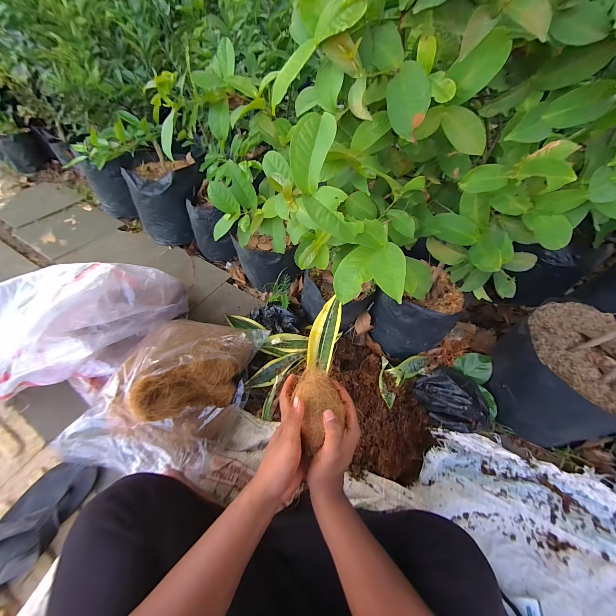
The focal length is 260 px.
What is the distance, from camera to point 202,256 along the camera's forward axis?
1.03 metres

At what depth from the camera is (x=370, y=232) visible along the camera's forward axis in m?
0.32

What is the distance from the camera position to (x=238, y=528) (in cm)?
30.4

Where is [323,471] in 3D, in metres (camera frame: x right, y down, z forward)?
(0.020, 0.210, 0.333)

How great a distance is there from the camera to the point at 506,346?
589mm

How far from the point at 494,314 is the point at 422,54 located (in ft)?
2.71

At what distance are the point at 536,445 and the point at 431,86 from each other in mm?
792

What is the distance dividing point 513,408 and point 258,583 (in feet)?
2.01

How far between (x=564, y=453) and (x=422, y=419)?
0.32m

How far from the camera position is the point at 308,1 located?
286mm

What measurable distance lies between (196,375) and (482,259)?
582 mm

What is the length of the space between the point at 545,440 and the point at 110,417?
3.089 feet

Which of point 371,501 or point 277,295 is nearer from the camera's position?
point 371,501

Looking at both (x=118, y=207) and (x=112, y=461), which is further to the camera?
(x=118, y=207)

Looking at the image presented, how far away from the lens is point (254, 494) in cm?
31.7

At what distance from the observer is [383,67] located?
299 mm

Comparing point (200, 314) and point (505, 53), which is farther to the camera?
point (200, 314)

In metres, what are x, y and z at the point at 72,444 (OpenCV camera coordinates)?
(-0.458, 0.265, 0.503)

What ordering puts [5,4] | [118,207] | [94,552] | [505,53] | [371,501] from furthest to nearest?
[118,207] → [5,4] → [371,501] → [94,552] → [505,53]

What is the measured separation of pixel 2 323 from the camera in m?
0.58

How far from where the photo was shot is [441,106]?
0.30 m

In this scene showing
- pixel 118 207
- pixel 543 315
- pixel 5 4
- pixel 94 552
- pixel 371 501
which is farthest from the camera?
pixel 118 207

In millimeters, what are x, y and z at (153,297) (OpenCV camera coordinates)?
(-418, -29, 698)
